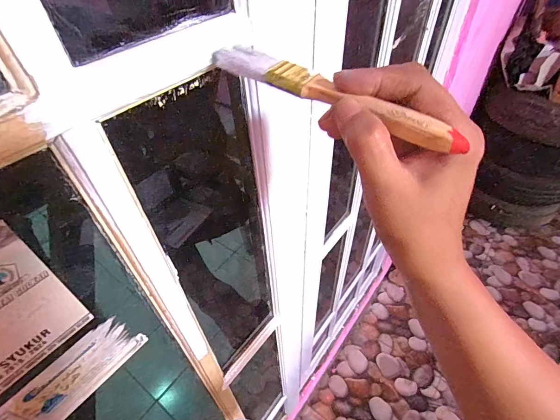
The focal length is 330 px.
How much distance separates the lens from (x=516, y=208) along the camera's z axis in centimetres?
200.8

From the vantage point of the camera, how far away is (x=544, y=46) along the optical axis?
1430 mm

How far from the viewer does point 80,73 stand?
0.176 metres

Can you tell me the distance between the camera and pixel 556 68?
4.704ft

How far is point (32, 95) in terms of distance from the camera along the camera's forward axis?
0.159 metres

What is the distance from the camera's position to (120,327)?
0.952 feet

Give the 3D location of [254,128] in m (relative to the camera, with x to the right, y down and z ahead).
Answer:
(-0.024, -0.077, 0.310)

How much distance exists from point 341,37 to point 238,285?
1.513 ft

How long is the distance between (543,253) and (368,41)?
6.190ft

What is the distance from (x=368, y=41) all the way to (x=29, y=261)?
493mm

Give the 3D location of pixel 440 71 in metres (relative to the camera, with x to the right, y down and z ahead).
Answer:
(0.407, -0.352, 0.833)

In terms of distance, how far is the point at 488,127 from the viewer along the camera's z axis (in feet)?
5.755

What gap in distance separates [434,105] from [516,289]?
185.9cm

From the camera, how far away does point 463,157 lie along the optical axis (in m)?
0.178

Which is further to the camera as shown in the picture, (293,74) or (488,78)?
(488,78)

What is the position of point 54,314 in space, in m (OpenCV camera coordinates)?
(-0.158, 0.073, 0.231)

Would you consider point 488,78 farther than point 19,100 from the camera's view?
Yes

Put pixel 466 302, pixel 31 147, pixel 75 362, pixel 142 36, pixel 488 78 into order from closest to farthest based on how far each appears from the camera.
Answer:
pixel 31 147 → pixel 142 36 → pixel 466 302 → pixel 75 362 → pixel 488 78

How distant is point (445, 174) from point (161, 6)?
195 millimetres

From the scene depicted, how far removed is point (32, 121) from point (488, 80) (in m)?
1.930

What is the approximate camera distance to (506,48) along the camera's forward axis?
148.6 cm

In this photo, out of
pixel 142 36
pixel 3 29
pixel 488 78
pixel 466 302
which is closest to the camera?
pixel 3 29

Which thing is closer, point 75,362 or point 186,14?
point 186,14
